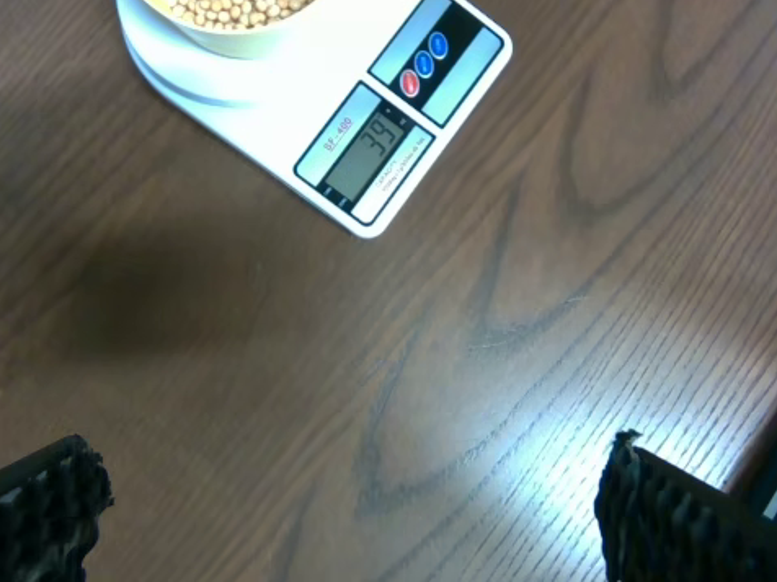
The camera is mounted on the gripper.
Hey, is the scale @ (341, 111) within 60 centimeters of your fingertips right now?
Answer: yes
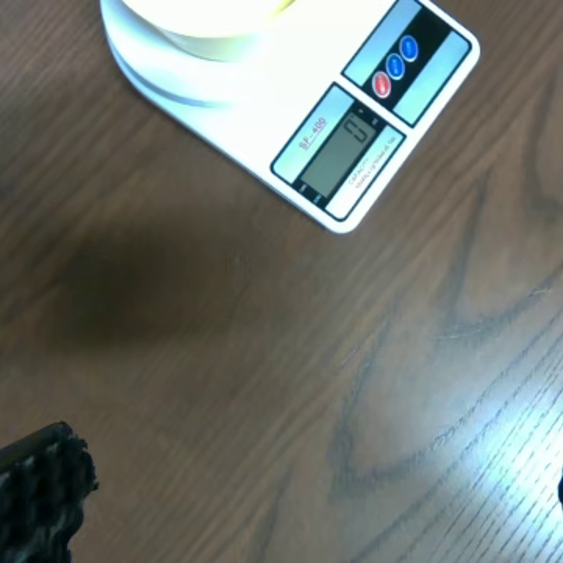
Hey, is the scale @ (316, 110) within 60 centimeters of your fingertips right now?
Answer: yes
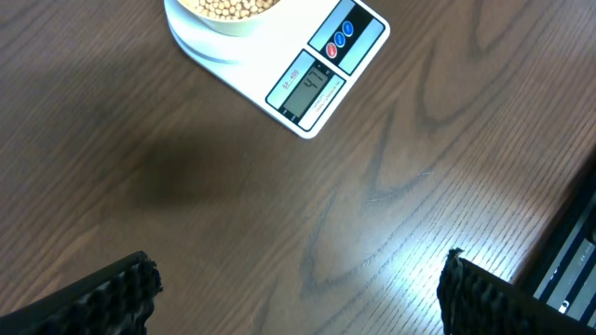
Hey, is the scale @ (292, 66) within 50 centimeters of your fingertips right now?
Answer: yes
